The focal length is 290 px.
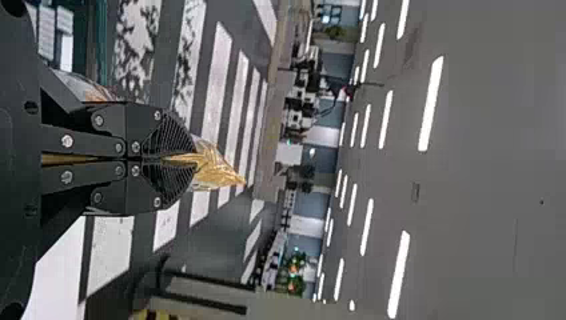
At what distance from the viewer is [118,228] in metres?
1.94

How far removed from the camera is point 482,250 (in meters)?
2.33

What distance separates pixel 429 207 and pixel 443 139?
2.720 ft

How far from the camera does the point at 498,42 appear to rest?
2.62 metres

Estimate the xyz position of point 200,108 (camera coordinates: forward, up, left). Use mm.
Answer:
(3004, 520, 853)

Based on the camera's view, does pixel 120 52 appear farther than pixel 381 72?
No

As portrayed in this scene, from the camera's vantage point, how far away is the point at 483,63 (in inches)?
110.22

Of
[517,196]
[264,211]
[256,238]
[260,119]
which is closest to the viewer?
[517,196]

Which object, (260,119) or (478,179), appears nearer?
(478,179)

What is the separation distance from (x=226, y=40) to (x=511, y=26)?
9.214 feet

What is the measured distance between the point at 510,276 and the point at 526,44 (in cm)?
177.4

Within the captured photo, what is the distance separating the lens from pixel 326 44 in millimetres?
14114

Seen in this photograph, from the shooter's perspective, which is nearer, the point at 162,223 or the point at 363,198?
the point at 162,223

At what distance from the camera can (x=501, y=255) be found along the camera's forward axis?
2.12 meters

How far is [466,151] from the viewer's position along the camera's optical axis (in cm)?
284.3

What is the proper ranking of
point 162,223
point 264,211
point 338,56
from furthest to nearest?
point 338,56, point 264,211, point 162,223

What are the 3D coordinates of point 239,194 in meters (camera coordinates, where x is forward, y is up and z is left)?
(5.382, -0.658, 0.807)

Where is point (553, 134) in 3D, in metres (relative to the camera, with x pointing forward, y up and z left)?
(1.834, 0.158, -1.726)

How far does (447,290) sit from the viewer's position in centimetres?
274.8

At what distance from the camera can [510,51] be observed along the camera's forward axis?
2.44 m

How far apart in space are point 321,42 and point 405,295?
12787mm

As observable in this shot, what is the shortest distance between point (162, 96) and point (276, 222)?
12383 mm

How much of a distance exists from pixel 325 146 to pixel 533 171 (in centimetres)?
1335.5
